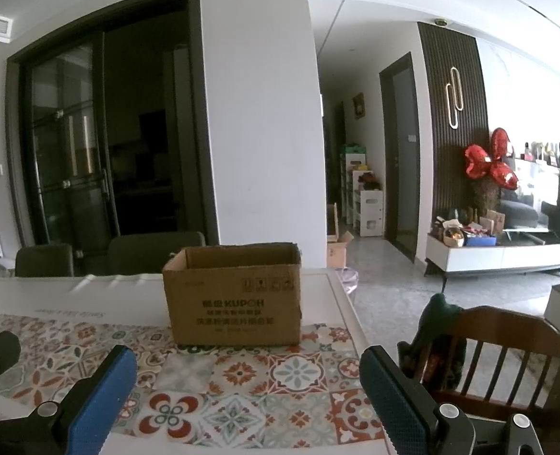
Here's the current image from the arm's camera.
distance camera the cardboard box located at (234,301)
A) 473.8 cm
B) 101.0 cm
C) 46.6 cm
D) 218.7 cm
C

